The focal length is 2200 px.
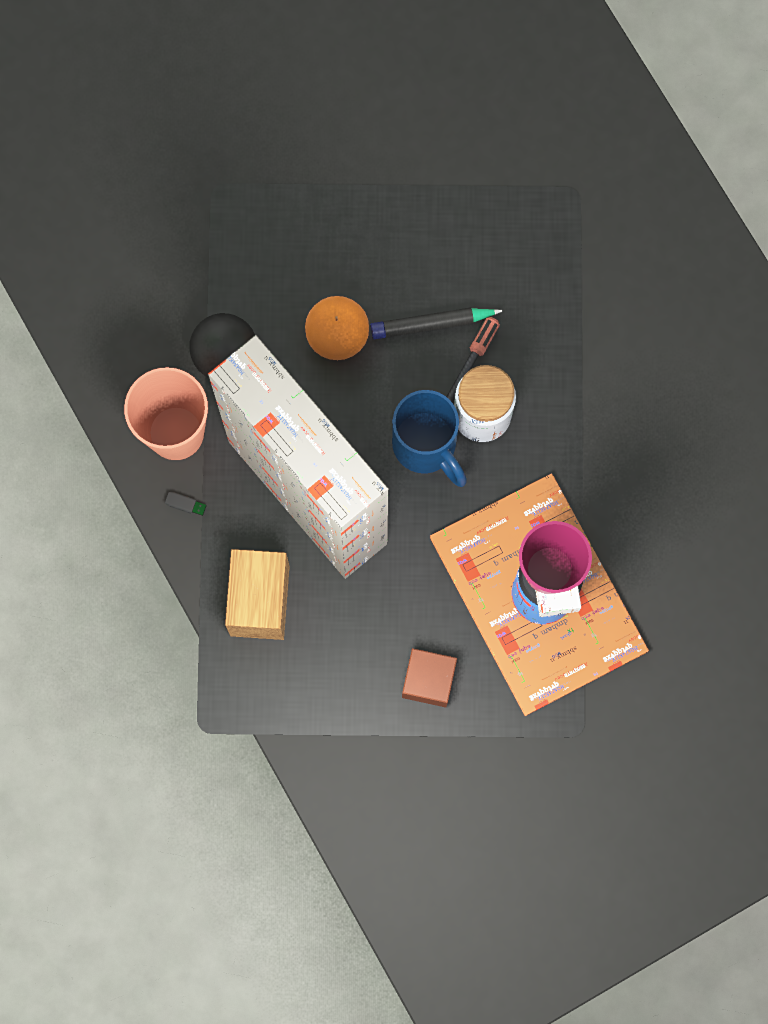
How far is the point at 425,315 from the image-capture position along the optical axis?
239.3 cm

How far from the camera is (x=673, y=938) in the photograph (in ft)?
7.486

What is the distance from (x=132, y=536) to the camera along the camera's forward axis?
329.0 centimetres

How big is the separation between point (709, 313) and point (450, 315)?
0.285 metres

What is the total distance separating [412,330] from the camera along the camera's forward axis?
7.843ft

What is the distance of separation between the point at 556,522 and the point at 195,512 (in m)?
0.438

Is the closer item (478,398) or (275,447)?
(275,447)

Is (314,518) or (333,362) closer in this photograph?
(314,518)

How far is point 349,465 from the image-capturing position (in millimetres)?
2074

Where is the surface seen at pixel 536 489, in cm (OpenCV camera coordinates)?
(16.3, -2.4, 236.0)

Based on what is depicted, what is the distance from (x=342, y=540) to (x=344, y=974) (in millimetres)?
1218

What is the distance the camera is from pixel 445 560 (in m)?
2.345

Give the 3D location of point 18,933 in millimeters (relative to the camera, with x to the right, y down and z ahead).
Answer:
(-527, 608, 3178)

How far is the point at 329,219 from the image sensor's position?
242.9cm

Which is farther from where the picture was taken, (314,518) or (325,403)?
(325,403)

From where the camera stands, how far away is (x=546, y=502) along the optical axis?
2.357 meters

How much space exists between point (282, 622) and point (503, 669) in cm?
24.0
